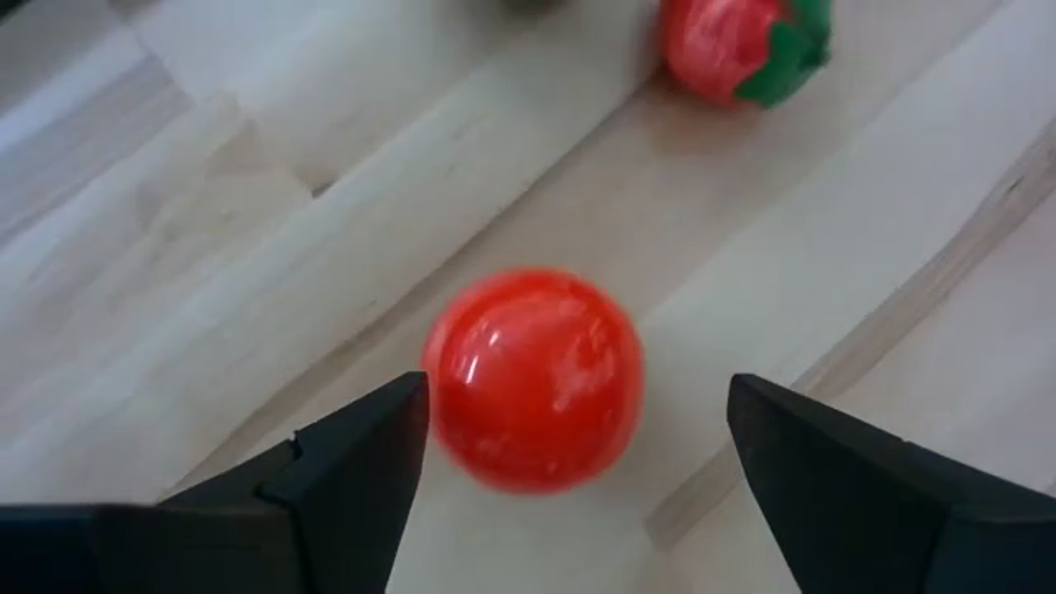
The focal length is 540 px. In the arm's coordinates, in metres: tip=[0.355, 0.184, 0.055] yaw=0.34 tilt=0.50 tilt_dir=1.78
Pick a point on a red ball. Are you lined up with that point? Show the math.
Red ball: pixel (532, 380)
Where the gripper would land: (581, 395)
Offset right in the image ≈ -0.010 m
Offset up in the image ≈ 0.004 m
Image right, in the arm's axes = (cos(yaw), sin(yaw)) = (cos(0.34), sin(0.34)) = (0.943, 0.333)
Image up, in the arm's axes = (-sin(yaw), cos(yaw)) = (-0.333, 0.943)
Move = offset right · image right + offset up · image up = -0.010 · (0.943, 0.333) + 0.004 · (-0.333, 0.943) = (-0.011, 0.000) m
New position = tip + move = (0.355, 0.184) + (-0.011, 0.000) = (0.344, 0.184) m
Distance to move = √((-0.011)² + 0.000²) = 0.011 m
Lined up (within 0.02 m)? 0.011 < 0.02, so yes
